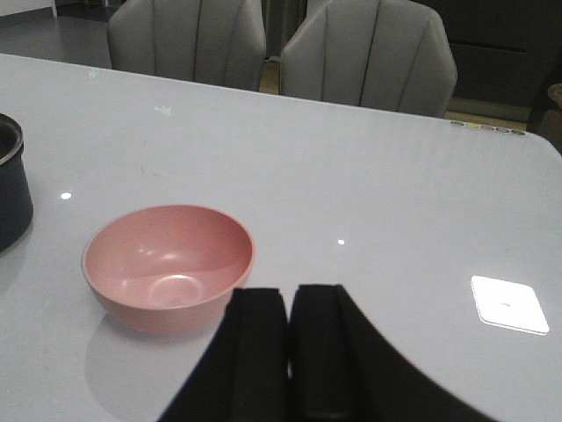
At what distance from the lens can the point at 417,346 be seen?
36.5 cm

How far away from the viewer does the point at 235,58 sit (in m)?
1.233

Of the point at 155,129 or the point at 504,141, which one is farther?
the point at 504,141

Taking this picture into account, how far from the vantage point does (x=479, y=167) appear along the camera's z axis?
674 mm

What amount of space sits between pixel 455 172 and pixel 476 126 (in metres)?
0.227

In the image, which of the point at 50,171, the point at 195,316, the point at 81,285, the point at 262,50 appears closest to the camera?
the point at 195,316

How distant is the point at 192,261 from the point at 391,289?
0.193 meters

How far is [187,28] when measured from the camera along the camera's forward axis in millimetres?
1283

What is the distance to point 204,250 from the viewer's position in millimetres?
408

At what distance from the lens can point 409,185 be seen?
0.603 meters

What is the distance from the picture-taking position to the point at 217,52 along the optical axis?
4.178ft

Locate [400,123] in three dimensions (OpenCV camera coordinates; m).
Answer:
(0.228, -0.144, 0.805)

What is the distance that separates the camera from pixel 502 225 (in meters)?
0.537

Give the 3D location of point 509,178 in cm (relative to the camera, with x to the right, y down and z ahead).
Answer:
(34.4, -3.3, 64.7)

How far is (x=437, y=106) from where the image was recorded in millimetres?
1101

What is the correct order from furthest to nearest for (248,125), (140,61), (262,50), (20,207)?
(140,61), (262,50), (248,125), (20,207)

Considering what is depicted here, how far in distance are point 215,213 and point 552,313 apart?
1.090ft

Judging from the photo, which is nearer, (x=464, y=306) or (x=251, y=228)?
(x=464, y=306)

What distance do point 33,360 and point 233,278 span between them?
6.40 inches

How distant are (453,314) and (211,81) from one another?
108.6cm

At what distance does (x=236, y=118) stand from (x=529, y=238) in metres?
0.486

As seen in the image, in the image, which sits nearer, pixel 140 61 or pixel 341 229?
pixel 341 229

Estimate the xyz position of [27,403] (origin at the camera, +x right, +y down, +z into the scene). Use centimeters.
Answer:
(-17.0, 13.7, 29.4)
